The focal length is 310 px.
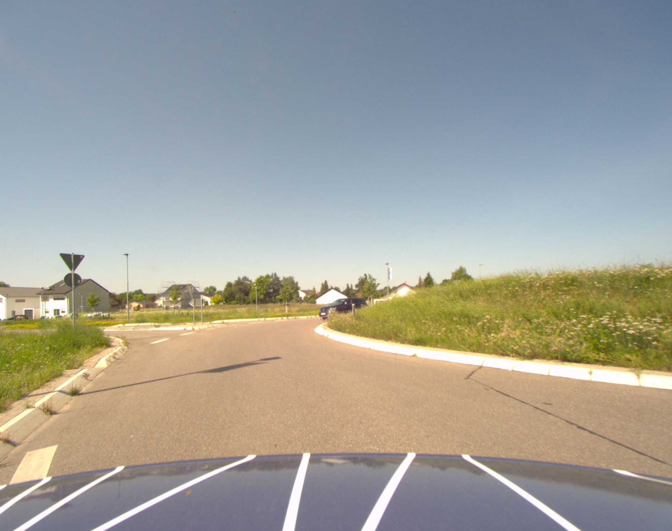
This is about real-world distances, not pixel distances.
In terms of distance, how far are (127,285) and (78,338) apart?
21.1 metres

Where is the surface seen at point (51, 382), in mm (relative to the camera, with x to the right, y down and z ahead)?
(-5469, 2228, 5255)

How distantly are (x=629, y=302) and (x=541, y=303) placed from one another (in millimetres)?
2001

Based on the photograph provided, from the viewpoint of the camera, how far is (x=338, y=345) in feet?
33.0

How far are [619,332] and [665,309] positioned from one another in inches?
92.6

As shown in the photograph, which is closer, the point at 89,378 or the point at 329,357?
the point at 89,378

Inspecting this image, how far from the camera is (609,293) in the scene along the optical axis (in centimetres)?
900

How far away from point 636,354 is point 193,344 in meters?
12.0

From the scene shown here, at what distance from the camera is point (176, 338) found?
13802 mm

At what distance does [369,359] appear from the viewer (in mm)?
7702

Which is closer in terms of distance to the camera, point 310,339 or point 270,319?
point 310,339

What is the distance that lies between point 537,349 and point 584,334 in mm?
875

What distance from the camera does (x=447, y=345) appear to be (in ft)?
25.2

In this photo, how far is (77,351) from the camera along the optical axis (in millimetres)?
8198

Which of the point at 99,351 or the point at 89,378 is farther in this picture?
the point at 99,351

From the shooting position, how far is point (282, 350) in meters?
9.30

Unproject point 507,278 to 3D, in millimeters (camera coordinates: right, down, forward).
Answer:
(6881, 601, 13349)

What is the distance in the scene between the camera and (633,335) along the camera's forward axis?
5.83 m

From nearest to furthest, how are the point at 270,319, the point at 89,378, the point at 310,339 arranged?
the point at 89,378, the point at 310,339, the point at 270,319

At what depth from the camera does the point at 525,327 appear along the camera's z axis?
732 centimetres

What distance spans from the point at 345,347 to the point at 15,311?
91.7 meters

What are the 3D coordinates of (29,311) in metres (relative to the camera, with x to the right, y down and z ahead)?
(-68.75, 10.01, 62.45)

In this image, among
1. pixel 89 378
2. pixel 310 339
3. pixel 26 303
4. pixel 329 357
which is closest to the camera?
pixel 89 378
